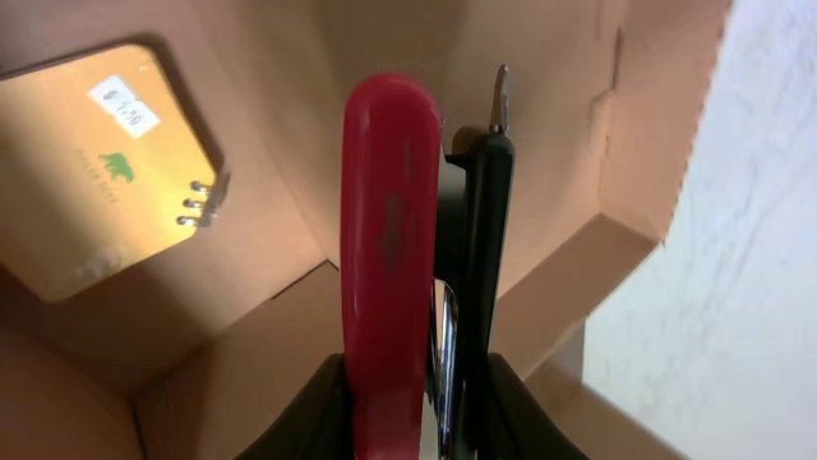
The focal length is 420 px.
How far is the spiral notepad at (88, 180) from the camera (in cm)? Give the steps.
Real size: about 8.1 cm
Endpoints: (35, 71), (130, 264)
Size in pixels = sqrt((130 - 35)^2 + (264 - 71)^2) = 215 px
Distance from the camera = focal length * real size / size in pixels = 420 * 8.1 / 215 = 15.8 cm
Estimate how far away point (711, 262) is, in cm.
41.6
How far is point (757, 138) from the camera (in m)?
0.314
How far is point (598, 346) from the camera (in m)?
0.701
